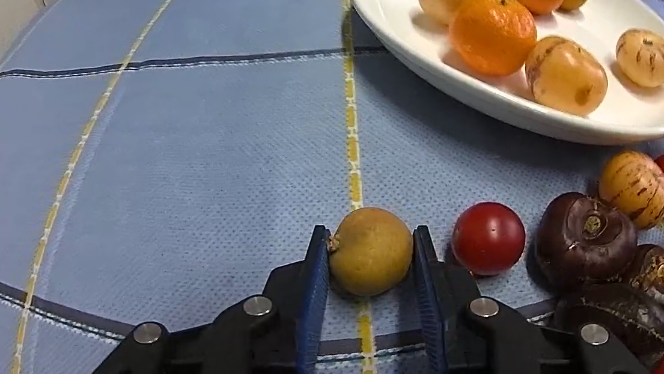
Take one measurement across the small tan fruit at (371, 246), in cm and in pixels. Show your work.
Actual span ≈ 3.0 cm
Opposite edges: (371, 207), (371, 296)
Span in the image = 296 - 207 = 89 px
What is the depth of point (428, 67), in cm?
15.6
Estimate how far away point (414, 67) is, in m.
0.173
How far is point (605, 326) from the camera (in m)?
0.086
